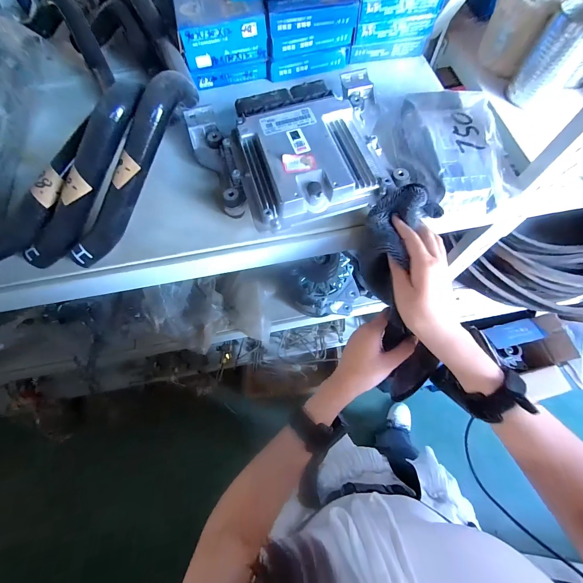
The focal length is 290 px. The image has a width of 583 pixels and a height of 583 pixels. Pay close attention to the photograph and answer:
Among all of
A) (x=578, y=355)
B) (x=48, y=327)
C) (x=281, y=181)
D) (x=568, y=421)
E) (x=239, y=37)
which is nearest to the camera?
(x=281, y=181)

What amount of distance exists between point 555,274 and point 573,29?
1.369 feet

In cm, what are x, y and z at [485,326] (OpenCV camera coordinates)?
(80.6, 14.6, 121.5)

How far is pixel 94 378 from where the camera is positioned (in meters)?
1.007

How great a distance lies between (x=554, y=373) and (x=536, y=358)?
0.079 metres

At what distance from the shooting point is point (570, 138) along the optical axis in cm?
31.8

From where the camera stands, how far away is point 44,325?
24.08 inches

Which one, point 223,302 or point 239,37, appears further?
point 223,302

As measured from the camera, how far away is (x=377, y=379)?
359 millimetres

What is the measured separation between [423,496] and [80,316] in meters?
0.752

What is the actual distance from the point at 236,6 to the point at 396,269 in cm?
45.2

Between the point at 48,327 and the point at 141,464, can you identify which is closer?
the point at 48,327

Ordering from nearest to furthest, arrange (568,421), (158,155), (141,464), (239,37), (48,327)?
(158,155), (239,37), (48,327), (568,421), (141,464)

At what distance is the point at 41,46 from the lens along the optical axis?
501 millimetres

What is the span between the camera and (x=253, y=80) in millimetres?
499

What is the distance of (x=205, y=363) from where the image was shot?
1.018m

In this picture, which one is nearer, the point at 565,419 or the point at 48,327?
the point at 48,327

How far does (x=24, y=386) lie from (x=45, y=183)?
3.127 ft

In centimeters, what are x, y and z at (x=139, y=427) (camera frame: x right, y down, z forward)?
(-83.0, 74.4, 159.8)

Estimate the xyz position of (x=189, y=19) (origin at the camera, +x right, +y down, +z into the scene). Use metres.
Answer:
(-0.149, -0.397, 0.426)

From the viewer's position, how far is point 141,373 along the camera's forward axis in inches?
40.53

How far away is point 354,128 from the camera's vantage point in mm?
388

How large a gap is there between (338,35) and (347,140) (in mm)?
231
